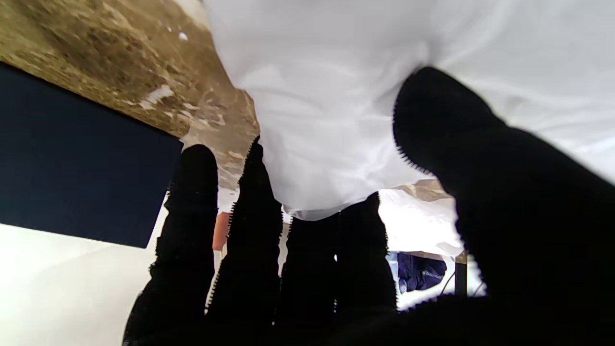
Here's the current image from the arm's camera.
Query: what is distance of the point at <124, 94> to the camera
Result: 13.8 cm, roughly.
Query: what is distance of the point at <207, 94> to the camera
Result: 12.2 cm, roughly.
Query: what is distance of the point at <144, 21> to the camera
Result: 8.5 cm, roughly.
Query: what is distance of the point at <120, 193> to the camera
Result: 15.6 cm, roughly.
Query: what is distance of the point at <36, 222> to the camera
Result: 13.0 cm, roughly.
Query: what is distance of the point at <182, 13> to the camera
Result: 7.9 cm, roughly.
